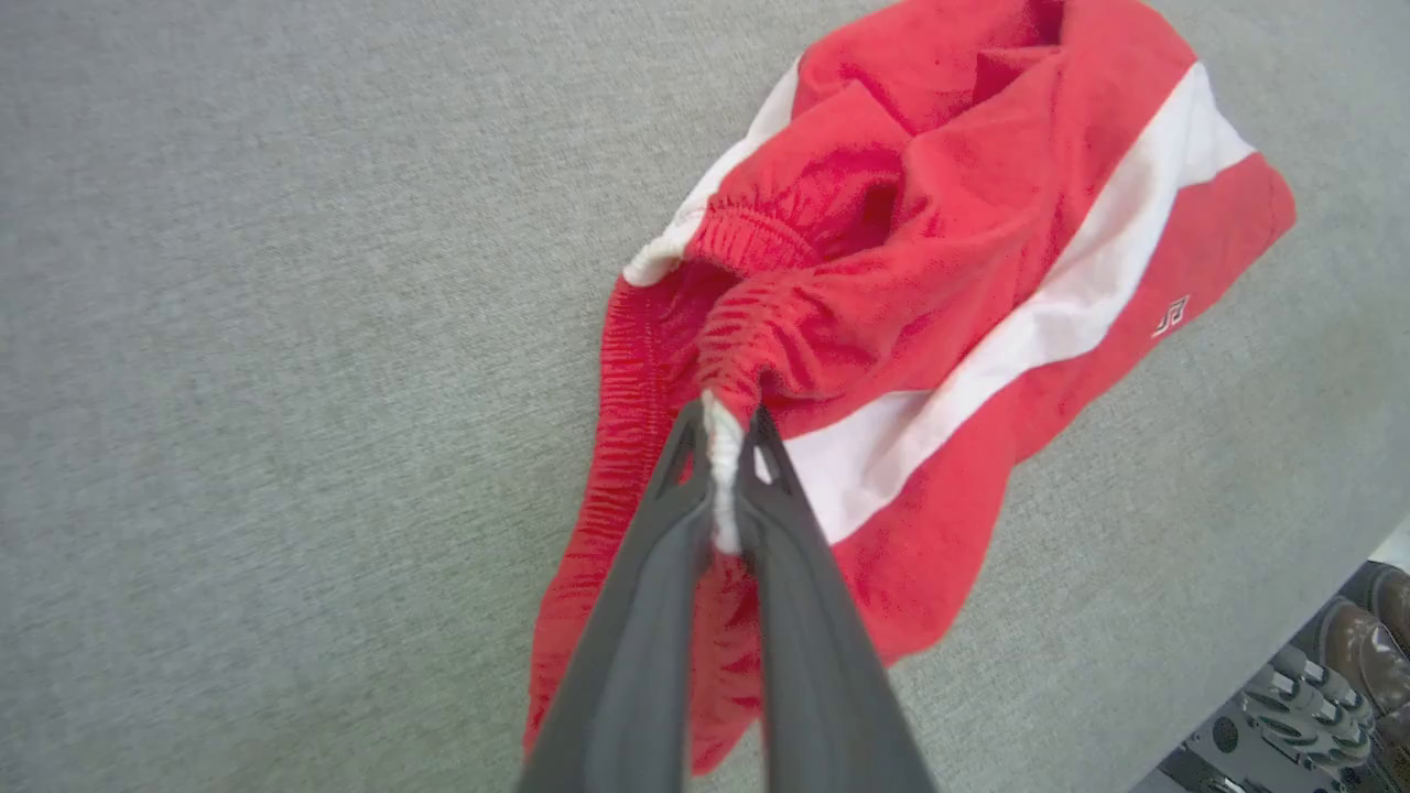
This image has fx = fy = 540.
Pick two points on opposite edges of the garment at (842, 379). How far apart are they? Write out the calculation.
Physical size ≈ 11.3 cm
Endpoints: (666, 230), (997, 511)
Size in the image = √((997 − 666)² + (511 − 230)²) = 434 px
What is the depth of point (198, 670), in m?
0.123
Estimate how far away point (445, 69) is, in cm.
17.8
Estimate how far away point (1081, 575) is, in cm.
17.9
